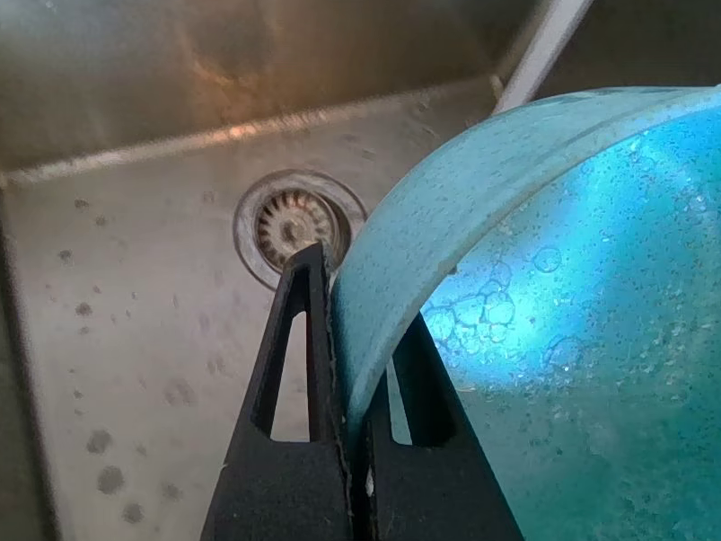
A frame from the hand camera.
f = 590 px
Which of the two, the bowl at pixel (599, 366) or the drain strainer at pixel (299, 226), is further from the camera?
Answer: drain strainer
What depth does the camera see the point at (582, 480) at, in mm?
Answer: 171
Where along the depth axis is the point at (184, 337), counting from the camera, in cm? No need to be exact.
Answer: 44
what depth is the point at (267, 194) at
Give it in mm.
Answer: 494
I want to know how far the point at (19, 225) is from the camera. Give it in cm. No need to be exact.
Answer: 43
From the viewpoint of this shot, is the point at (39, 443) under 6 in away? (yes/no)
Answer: no
